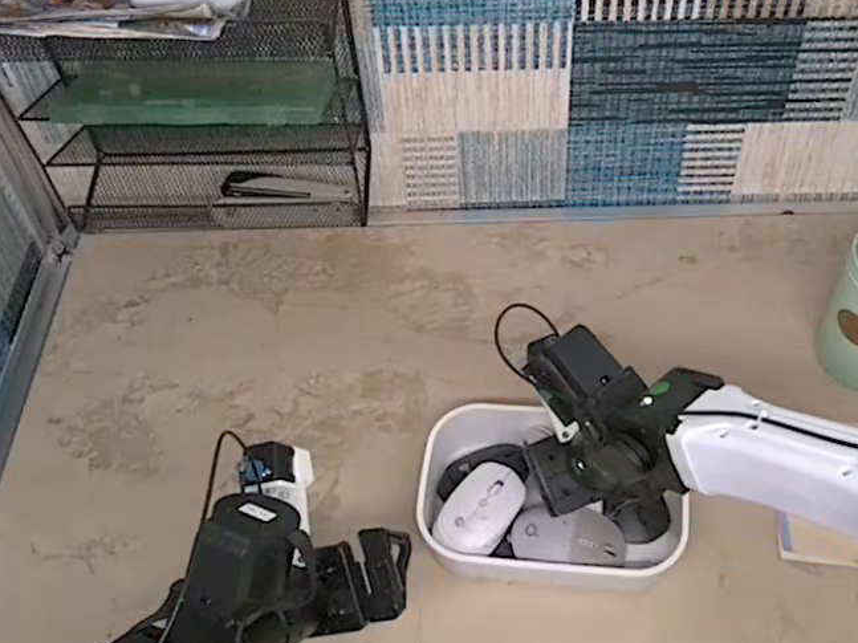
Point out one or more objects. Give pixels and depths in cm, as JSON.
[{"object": "black stapler bottom shelf", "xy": [275, 186], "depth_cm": 110.5}, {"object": "black wire shelf rack", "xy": [130, 146], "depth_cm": 117.1}]
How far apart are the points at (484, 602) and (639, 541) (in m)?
0.16
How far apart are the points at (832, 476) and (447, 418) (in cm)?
46.9
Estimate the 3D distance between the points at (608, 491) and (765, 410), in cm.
23.0
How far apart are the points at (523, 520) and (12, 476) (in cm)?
52.1
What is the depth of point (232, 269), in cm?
118.0
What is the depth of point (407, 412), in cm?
105.4
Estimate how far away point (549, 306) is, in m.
1.15
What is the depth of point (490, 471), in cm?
93.6
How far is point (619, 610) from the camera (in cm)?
91.1
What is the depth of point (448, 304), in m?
1.14
